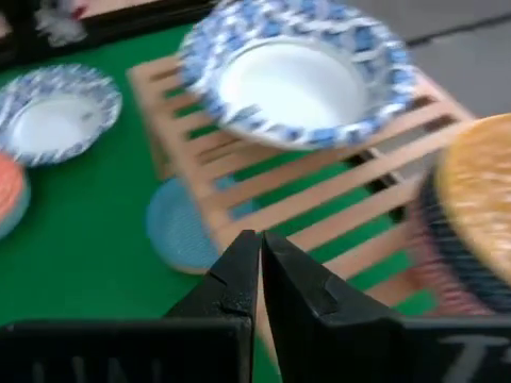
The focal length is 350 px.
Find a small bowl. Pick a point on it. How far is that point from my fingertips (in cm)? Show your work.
Where the fingertips would meet: at (268, 252), depth ≈ 10.9 cm
Small bowl: at (297, 72), depth ≈ 31.4 cm
Ahead = object depth − fingertip depth = 31.4 − 10.9 = 20.5 cm
Right of the fingertips ≈ 4.7 cm
Down from the fingertips ≈ -12.7 cm
Total distance = √(ahead² + right² + down²) = √(20.5² + 4.7² + (-12.7)²) = 24.6 cm
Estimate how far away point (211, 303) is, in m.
0.063
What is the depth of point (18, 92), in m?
0.526
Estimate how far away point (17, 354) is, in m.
0.035
